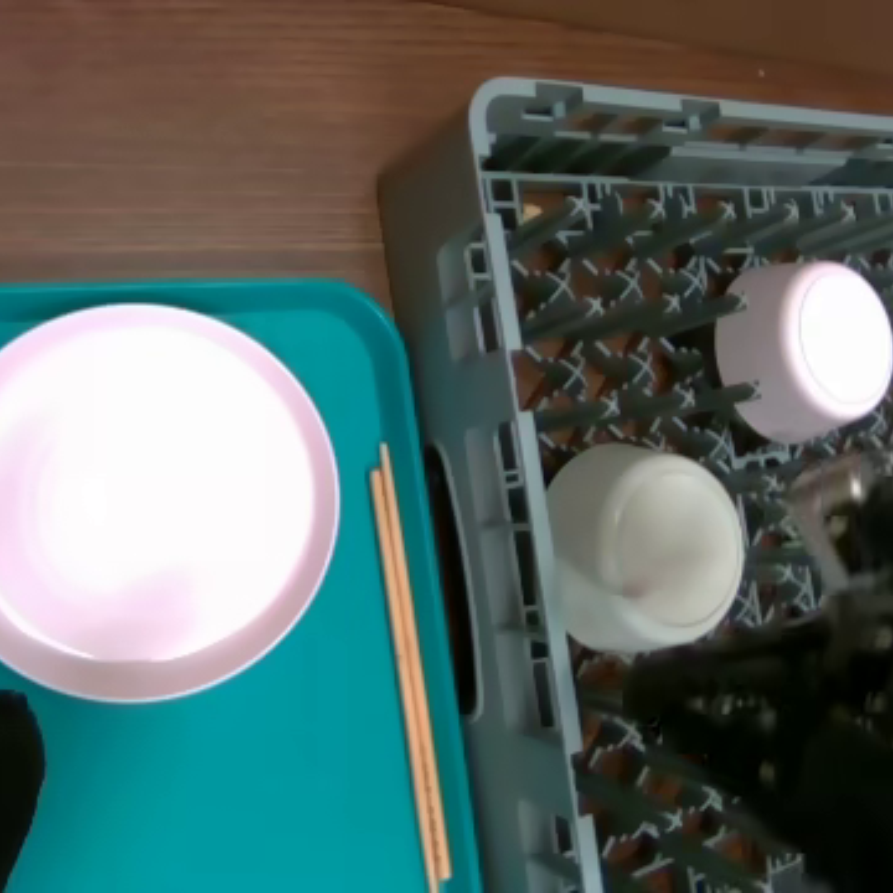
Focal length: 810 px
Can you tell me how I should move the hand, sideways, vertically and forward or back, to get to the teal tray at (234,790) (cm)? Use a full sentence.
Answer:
The end effector reaches the teal tray with its fingertips after moving 9.5 centimetres left, 25.6 centimetres down and 21.3 centimetres forward.
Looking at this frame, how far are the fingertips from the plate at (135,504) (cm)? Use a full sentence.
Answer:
Measured from the fingertips, the plate is 32.8 centimetres away.
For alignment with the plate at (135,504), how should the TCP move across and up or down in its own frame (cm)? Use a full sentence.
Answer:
In the gripper's frame, pointing the fingers straight at the plate at (135,504) calls for a shift of 14.2 centimetres left and 12.5 centimetres down.
